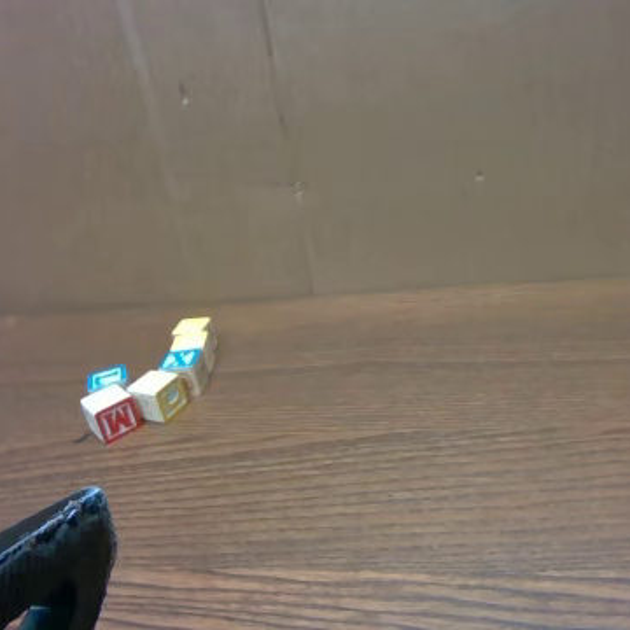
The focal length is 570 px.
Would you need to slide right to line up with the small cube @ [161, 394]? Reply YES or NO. NO
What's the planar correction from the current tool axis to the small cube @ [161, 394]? left by 178 millimeters; down by 174 millimeters
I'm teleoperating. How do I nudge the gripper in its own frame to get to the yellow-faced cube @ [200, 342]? left by 168 millimeters; down by 165 millimeters; forward by 382 millimeters
